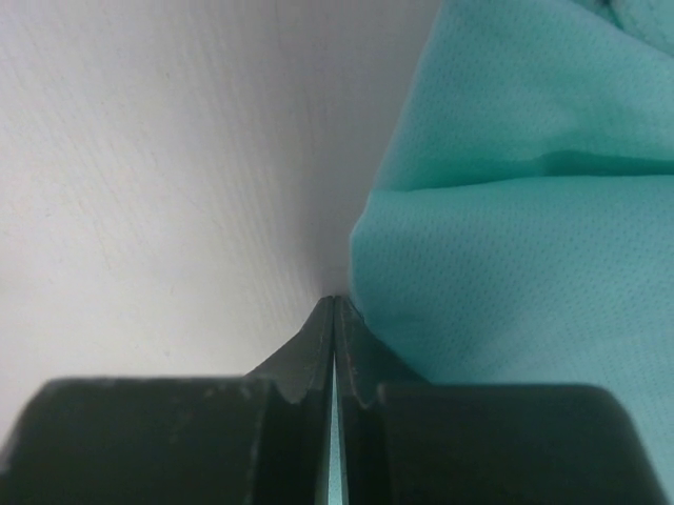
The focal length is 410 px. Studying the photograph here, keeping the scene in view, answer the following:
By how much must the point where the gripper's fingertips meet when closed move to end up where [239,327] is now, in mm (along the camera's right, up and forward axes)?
(-41, -14, 32)

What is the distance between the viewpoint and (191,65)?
121mm

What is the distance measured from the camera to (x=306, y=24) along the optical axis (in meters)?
0.110

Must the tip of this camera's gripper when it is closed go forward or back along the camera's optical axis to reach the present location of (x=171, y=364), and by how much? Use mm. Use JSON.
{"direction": "forward", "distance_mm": 56}

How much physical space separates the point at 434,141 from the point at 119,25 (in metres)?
0.096

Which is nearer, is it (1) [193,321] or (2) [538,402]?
(2) [538,402]

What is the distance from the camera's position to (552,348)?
123 mm

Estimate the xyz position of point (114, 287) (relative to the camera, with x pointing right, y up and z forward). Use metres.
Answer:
(-0.097, -0.014, 0.180)

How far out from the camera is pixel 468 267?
0.371 feet

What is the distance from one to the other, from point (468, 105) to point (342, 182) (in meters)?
0.046

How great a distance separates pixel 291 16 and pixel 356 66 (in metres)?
0.022

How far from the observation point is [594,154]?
0.108m

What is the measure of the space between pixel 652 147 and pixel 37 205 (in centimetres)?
20.7

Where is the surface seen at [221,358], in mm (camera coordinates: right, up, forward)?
(-54, -48, 196)

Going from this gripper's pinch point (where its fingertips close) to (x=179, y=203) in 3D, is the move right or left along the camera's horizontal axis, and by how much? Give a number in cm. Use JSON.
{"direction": "left", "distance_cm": 5.5}

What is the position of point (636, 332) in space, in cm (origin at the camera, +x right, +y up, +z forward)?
(9.0, -2.2, 11.9)

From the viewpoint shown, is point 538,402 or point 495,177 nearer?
point 538,402

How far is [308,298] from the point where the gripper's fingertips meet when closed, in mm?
19

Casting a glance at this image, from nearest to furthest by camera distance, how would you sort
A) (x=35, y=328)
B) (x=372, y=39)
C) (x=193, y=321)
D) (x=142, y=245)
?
(x=372, y=39) → (x=142, y=245) → (x=193, y=321) → (x=35, y=328)

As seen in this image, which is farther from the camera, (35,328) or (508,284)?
(35,328)

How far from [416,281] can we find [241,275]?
7.6cm

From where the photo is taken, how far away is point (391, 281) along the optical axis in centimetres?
12.3

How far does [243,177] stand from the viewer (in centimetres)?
13.9

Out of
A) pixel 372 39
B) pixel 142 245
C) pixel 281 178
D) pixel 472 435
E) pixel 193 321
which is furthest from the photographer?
pixel 193 321

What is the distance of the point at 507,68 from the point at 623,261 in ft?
0.192

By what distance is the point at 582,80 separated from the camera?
0.319ft

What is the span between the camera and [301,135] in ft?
0.419
